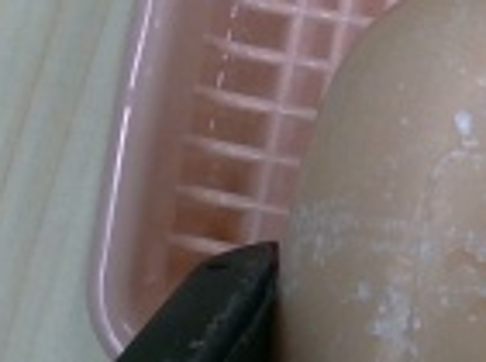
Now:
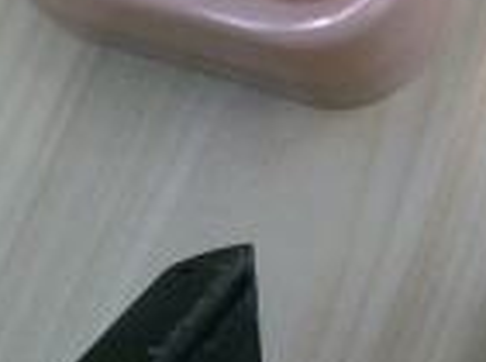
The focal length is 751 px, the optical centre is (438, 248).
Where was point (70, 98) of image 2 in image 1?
out of view
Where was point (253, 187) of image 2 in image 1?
out of view
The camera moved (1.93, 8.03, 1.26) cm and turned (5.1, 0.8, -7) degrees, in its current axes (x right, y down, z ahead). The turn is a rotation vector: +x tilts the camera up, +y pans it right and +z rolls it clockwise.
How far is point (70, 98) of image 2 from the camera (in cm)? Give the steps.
Same point in image 1: out of view, so can't triangulate
Estimated depth ≈ 14.9 cm
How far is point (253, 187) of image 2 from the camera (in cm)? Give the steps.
Same point in image 1: out of view, so can't triangulate
Estimated depth ≈ 14.7 cm
